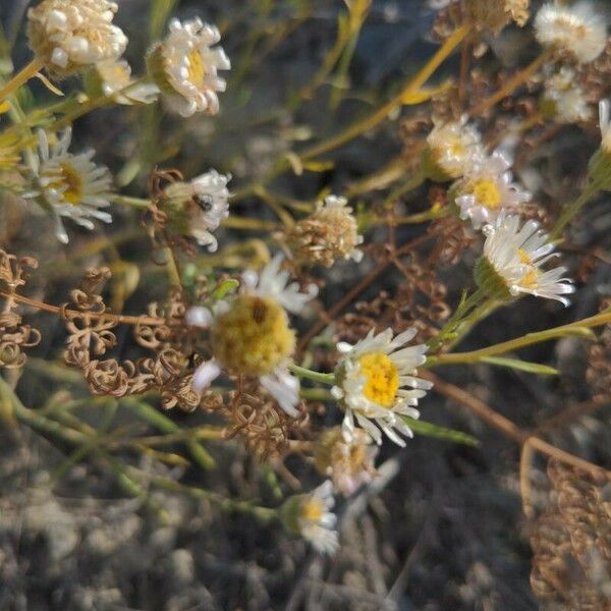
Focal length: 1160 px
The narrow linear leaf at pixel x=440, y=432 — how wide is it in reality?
2 mm

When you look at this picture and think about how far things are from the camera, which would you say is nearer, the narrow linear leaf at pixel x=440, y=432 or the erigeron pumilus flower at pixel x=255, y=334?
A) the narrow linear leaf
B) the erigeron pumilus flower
B

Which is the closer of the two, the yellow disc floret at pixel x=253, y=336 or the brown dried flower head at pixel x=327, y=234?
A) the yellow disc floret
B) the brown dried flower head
A

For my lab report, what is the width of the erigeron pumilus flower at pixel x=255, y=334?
14 mm

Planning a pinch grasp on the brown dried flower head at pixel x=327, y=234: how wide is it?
10 mm

